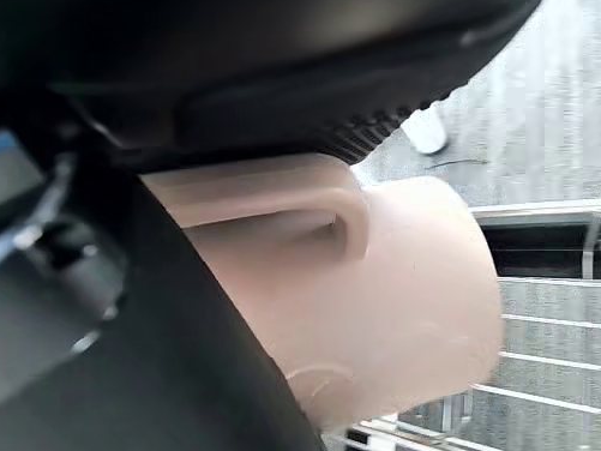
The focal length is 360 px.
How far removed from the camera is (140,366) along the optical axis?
50 millimetres

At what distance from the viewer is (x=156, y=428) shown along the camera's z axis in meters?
0.052

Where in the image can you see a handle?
(278, 202)

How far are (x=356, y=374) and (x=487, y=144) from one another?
0.622 meters

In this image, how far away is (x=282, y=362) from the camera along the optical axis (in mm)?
90

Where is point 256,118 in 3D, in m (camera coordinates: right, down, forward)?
(-0.007, -0.016, 0.057)

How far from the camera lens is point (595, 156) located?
517 mm

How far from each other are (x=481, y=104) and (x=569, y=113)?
0.439 feet

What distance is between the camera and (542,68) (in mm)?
606

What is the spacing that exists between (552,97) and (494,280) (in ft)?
2.034

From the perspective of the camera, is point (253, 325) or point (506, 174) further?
point (506, 174)

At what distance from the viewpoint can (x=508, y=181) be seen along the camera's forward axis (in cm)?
57.3

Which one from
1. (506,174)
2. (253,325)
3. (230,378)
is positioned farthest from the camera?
(506,174)

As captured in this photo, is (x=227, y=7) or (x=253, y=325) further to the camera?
(x=253, y=325)

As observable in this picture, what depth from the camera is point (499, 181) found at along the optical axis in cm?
58.0

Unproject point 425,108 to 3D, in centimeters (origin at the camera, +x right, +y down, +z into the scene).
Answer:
(2.3, -2.1, 6.8)

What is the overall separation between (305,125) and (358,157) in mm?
30

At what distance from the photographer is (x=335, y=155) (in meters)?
0.080
